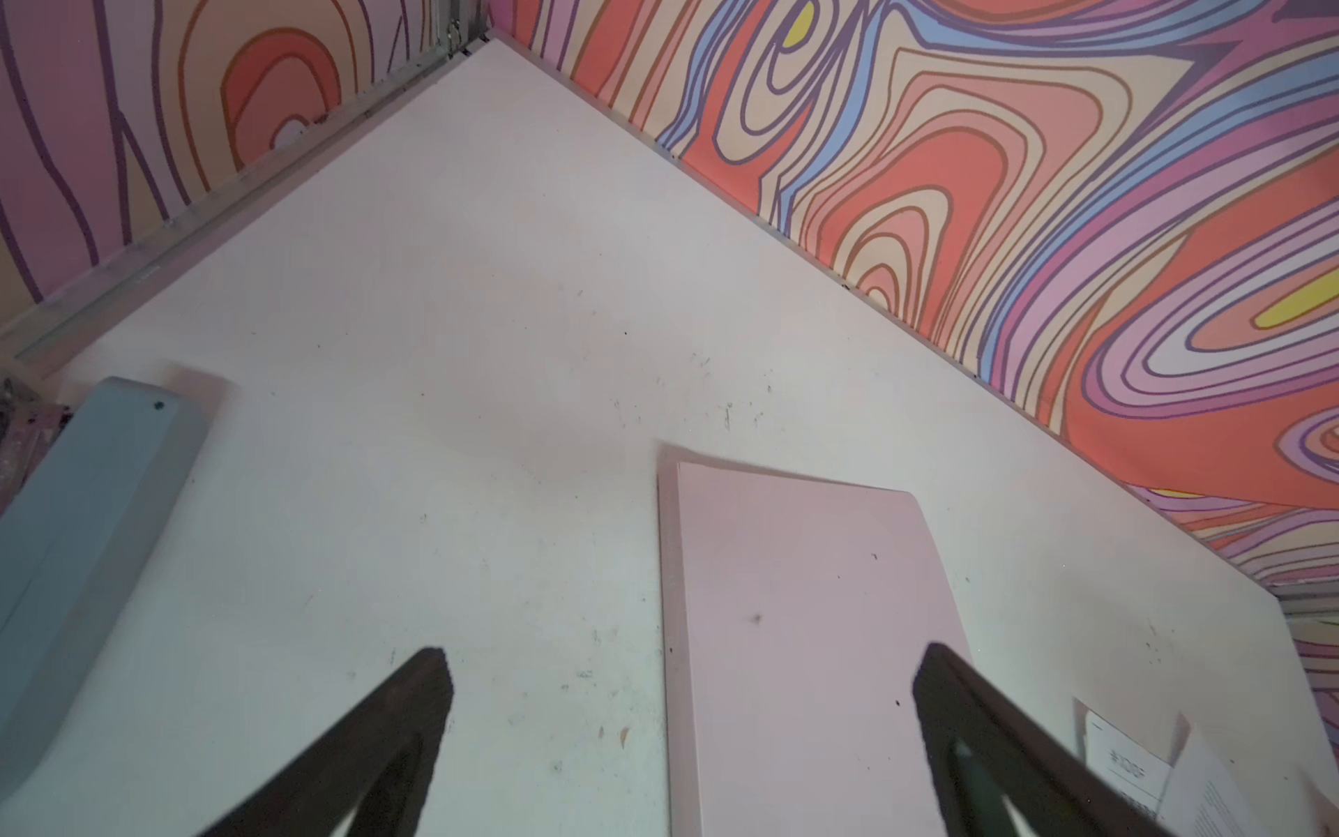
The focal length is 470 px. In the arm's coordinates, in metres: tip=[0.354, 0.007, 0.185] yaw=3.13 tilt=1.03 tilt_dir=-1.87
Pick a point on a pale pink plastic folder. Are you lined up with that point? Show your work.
Pale pink plastic folder: pixel (802, 570)
Where the gripper would land if lowered vertically: (520, 683)
Gap right in the image ≈ 0.171 m
Gap up in the image ≈ 0.060 m
Image right, in the arm's axes = (cos(yaw), sin(yaw)) = (cos(3.13), sin(3.13)) = (-1.000, 0.012)
Image up, in the arm's axes = (-sin(yaw), cos(yaw)) = (-0.012, -1.000)
Move = gap right * image right + gap up * image up = 0.171 * (-1.000, 0.012) + 0.060 * (-0.012, -1.000) = (-0.172, -0.058) m
Target = tip + move = (0.354, 0.007) + (-0.172, -0.058) = (0.182, -0.051) m
Distance to move = sqrt((-0.172)^2 + (-0.058)^2) = 0.182 m
Lined up (within 0.02 m)? 0.182 >= 0.02, so no
